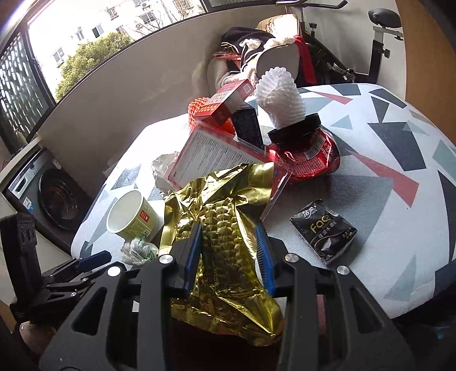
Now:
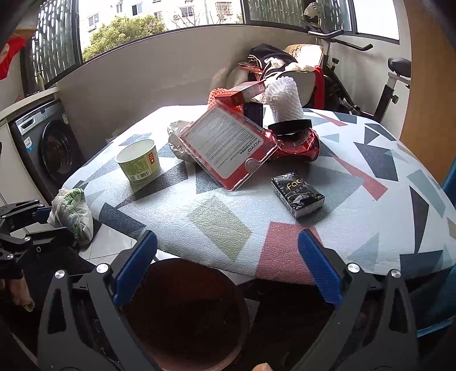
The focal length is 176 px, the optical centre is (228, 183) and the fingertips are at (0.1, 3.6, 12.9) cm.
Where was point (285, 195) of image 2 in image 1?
[311, 241]
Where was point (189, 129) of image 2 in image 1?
[175, 166]
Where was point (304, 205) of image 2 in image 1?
[335, 253]
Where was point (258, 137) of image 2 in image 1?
[261, 163]
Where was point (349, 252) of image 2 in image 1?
[386, 289]
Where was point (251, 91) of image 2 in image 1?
[236, 98]
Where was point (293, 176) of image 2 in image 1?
[316, 211]
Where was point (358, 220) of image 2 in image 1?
[394, 244]
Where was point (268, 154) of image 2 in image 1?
[280, 187]
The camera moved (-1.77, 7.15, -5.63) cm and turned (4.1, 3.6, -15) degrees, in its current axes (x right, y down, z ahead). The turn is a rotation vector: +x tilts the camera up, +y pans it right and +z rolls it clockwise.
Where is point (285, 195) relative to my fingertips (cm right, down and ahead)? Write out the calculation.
Match in image 1: (311, 241)
Lens distortion: too large to triangulate
Depth by eye: about 20.9 cm
Right of the camera: about 7.1 cm
Down from the camera: about 1.5 cm
From the fingertips = (right, down, depth) - fingertips = (7.1, 1.5, 20.9) - (0.1, 3.6, 12.9) = (7.0, -2.1, 8.0) cm
Between the fingers? no
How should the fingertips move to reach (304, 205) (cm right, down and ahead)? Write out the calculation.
Match in image 1: (335, 253)
Lens distortion: too large to triangulate
Depth by eye: about 18.9 cm
Right of the camera: about 8.8 cm
Down from the camera: about 2.6 cm
From the fingertips = (right, down, depth) - fingertips = (8.8, 2.6, 18.9) - (0.1, 3.6, 12.9) = (8.7, -1.0, 6.0) cm
Between the fingers? no
